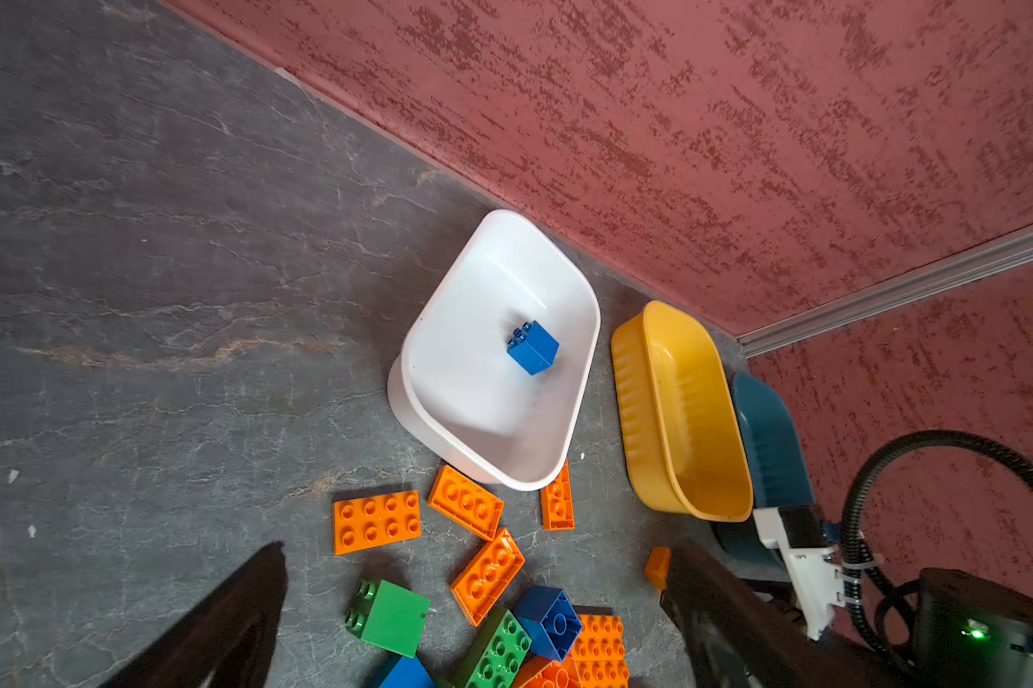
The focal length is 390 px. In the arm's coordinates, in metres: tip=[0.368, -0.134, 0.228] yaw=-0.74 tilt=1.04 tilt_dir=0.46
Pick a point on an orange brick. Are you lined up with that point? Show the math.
Orange brick: pixel (373, 522)
Spot straight below the gripper: (299, 558)
Gap right in the picture ≈ 0.044 m
Gap up in the picture ≈ 0.021 m
Picture right, in the arm's axes = (cos(yaw), sin(yaw)) = (cos(-0.74), sin(-0.74)) = (0.738, -0.674)
Picture up, in the arm's axes = (-sin(yaw), cos(yaw)) = (0.674, 0.738)
Move = gap right · picture right + gap up · picture up = 0.044 · (0.738, -0.674) + 0.021 · (0.674, 0.738) = (0.047, -0.014) m
Target = tip + move = (0.368, -0.134) + (0.047, -0.014) = (0.415, -0.148) m
Distance to move = √(0.047² + (-0.014)²) = 0.049 m
Lined up (within 0.02 m)? 0.049 ≥ 0.02, so no
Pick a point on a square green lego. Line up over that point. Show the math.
Square green lego: pixel (384, 620)
Spot straight below the gripper: (299, 558)
Gap right in the picture ≈ 0.052 m
Gap up in the picture ≈ -0.033 m
Picture right, in the arm's axes = (cos(yaw), sin(yaw)) = (cos(-0.74), sin(-0.74)) = (0.738, -0.674)
Picture up, in the arm's axes = (-sin(yaw), cos(yaw)) = (0.674, 0.738)
Move = gap right · picture right + gap up · picture up = 0.052 · (0.738, -0.674) + (-0.033) · (0.674, 0.738) = (0.016, -0.059) m
Target = tip + move = (0.368, -0.134) + (0.016, -0.059) = (0.384, -0.193) m
Distance to move = √(0.016² + (-0.059)²) = 0.061 m
Lined up before moving (within 0.02 m)? 0.061 ≥ 0.02, so no
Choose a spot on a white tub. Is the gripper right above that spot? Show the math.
White tub: pixel (495, 417)
Spot straight below the gripper: (299, 558)
Gap right in the picture ≈ 0.158 m
Gap up in the picture ≈ 0.113 m
Picture right, in the arm's axes = (cos(yaw), sin(yaw)) = (cos(-0.74), sin(-0.74)) = (0.738, -0.674)
Picture up, in the arm's axes = (-sin(yaw), cos(yaw)) = (0.674, 0.738)
Move = gap right · picture right + gap up · picture up = 0.158 · (0.738, -0.674) + 0.113 · (0.674, 0.738) = (0.193, -0.023) m
Target = tip + move = (0.368, -0.134) + (0.193, -0.023) = (0.561, -0.157) m
Distance to move = √(0.193² + (-0.023)²) = 0.194 m
Lined up (within 0.02 m)? 0.194 ≥ 0.02, so no
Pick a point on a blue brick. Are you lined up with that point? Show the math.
Blue brick: pixel (545, 612)
Spot straight below the gripper: (299, 558)
Gap right in the picture ≈ 0.177 m
Gap up in the picture ≈ -0.036 m
Picture right, in the arm's axes = (cos(yaw), sin(yaw)) = (cos(-0.74), sin(-0.74)) = (0.738, -0.674)
Picture up, in the arm's axes = (-sin(yaw), cos(yaw)) = (0.674, 0.738)
Move = gap right · picture right + gap up · picture up = 0.177 · (0.738, -0.674) + (-0.036) · (0.674, 0.738) = (0.106, -0.146) m
Target = tip + move = (0.368, -0.134) + (0.106, -0.146) = (0.474, -0.280) m
Distance to move = √(0.106² + (-0.146)²) = 0.180 m
Lined up (within 0.02 m)? 0.180 ≥ 0.02, so no
